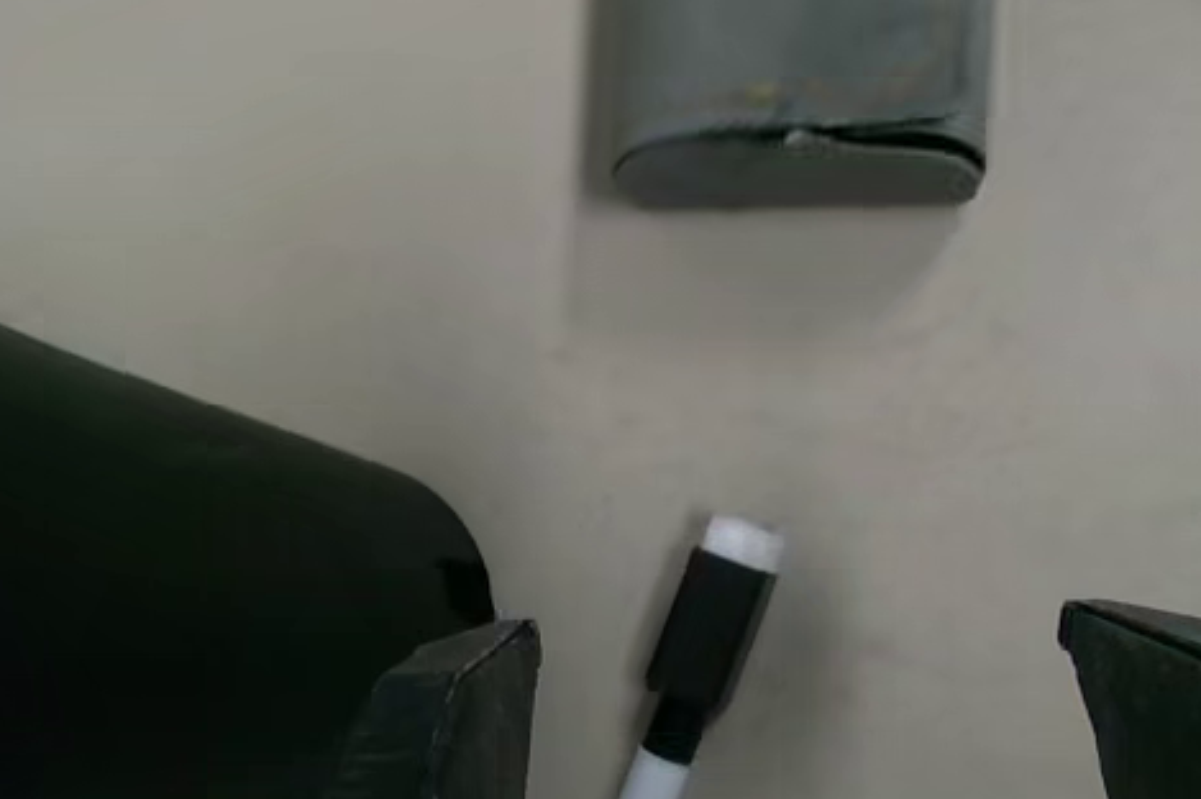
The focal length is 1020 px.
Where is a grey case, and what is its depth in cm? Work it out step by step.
Pixel: (805, 52)
Edge pixels: (620, 60), (989, 60)
Span in pixels = 989 − 620 = 369 px
Real span ≈ 5.3 cm
Distance = focal length × real span ÷ span in pixels = 1020 × 5.3 ÷ 369 = 14.7 cm
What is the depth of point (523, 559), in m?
0.177
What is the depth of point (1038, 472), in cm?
16.0
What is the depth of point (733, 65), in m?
0.143
